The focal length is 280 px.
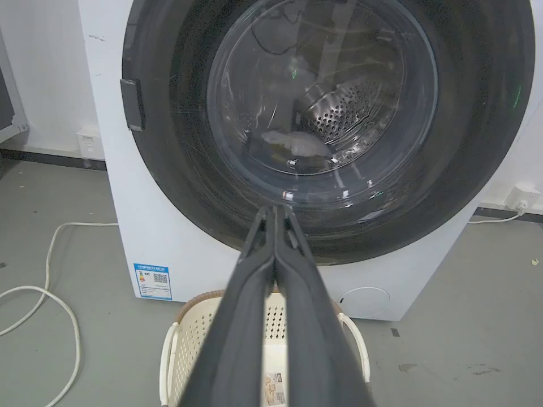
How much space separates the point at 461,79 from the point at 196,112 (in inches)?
13.22

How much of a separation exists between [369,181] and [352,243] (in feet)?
0.341

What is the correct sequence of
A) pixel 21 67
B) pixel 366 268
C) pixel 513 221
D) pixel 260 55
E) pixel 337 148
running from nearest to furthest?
pixel 260 55 → pixel 337 148 → pixel 366 268 → pixel 21 67 → pixel 513 221

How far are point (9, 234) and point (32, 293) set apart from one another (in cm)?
26.7

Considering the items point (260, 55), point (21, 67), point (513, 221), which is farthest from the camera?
point (513, 221)

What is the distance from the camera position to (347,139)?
0.431 metres

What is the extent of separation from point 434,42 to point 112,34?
0.384 m

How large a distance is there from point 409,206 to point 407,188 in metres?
0.027

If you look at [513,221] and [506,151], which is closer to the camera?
[506,151]

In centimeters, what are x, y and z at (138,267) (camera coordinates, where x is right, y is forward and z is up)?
(-26.6, 56.1, -12.9)

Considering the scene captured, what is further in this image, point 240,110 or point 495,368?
point 495,368

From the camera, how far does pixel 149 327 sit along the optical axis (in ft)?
1.972

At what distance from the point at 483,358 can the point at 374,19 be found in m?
0.762

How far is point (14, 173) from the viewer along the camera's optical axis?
3.343 ft

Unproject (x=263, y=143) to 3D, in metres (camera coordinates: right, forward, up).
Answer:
(-0.012, 0.436, 0.095)

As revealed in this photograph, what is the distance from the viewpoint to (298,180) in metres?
0.466

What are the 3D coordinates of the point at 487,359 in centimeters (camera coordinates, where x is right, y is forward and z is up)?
(50.8, 62.0, -36.9)

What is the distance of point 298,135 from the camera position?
43.2 centimetres

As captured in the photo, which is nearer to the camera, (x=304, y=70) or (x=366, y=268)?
(x=304, y=70)

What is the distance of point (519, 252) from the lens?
3.119ft

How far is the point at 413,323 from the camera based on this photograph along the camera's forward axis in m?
0.683

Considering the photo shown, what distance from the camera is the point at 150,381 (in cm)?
51.7

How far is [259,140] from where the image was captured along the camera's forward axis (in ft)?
1.420
